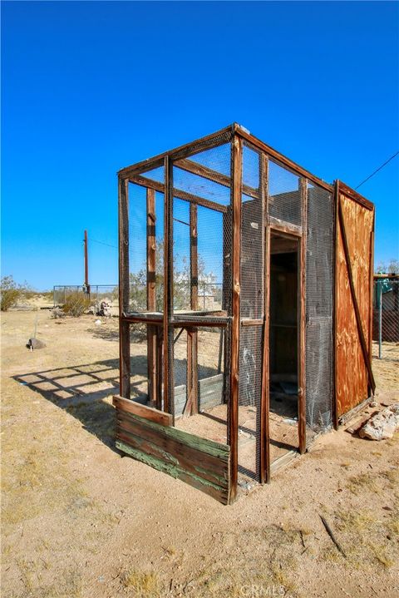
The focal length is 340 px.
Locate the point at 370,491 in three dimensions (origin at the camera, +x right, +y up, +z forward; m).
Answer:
(1.54, -1.74, 3.09)

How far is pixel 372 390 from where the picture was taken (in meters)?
5.62

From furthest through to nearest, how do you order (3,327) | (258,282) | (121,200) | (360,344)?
1. (3,327)
2. (360,344)
3. (121,200)
4. (258,282)

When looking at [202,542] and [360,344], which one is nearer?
[202,542]

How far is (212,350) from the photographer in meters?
8.59

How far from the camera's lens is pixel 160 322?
3568 millimetres

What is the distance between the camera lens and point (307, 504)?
289cm

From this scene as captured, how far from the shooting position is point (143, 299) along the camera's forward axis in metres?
5.32

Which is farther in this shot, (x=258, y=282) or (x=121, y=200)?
(x=121, y=200)

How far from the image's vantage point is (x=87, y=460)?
3791 millimetres

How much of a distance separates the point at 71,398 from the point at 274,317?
3.91 metres

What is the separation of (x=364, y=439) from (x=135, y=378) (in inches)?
178

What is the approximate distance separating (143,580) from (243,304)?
224 cm

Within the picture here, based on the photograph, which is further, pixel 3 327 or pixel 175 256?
pixel 3 327

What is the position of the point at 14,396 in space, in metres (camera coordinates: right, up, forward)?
(-3.22, -1.69, 5.95)

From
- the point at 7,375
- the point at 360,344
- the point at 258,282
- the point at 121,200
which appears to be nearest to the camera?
the point at 258,282

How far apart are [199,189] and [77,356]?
6675 millimetres

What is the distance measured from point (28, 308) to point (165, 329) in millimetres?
25276

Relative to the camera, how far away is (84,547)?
242 centimetres

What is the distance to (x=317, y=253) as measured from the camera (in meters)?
4.13

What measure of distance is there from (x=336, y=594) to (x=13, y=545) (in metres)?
2.19

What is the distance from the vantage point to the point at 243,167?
2.99 m

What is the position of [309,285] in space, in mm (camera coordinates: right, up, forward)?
(1280, 155, 3977)
